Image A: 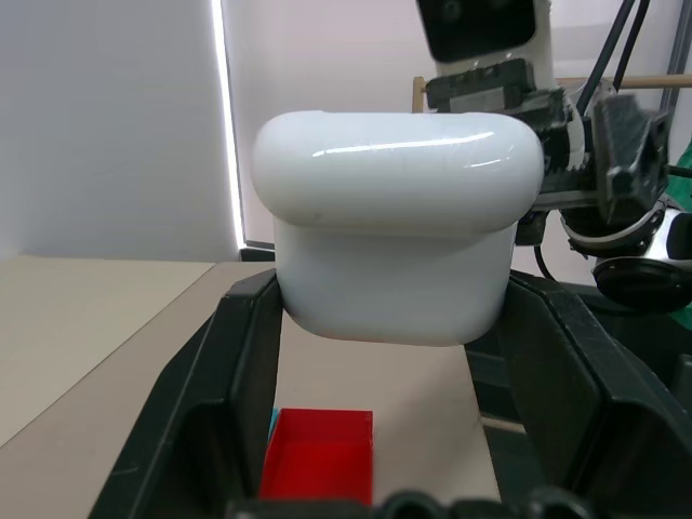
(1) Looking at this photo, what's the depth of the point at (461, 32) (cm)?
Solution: 15.0 centimetres
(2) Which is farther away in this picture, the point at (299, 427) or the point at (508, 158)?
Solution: the point at (299, 427)
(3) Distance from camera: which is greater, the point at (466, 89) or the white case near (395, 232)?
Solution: the point at (466, 89)
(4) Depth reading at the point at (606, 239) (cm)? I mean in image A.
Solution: 28.7 centimetres
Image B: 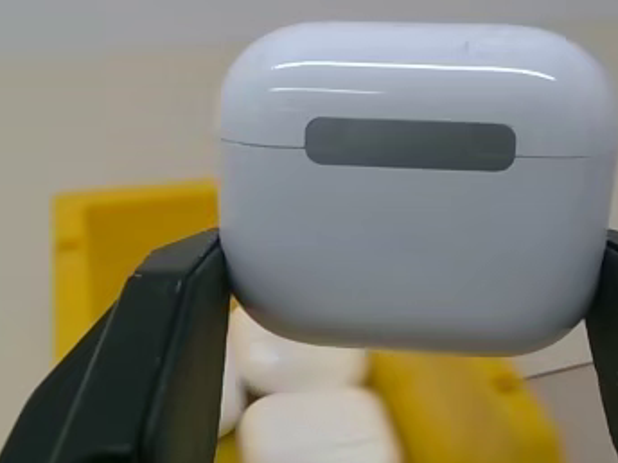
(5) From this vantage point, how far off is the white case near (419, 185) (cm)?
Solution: 8.3 centimetres
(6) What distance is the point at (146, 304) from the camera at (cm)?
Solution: 7.4 centimetres
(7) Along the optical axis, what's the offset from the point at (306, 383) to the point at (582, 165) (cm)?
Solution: -15.7 centimetres
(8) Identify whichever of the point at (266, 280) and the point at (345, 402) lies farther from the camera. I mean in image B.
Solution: the point at (345, 402)
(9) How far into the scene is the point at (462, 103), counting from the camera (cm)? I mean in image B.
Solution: 8.0 centimetres
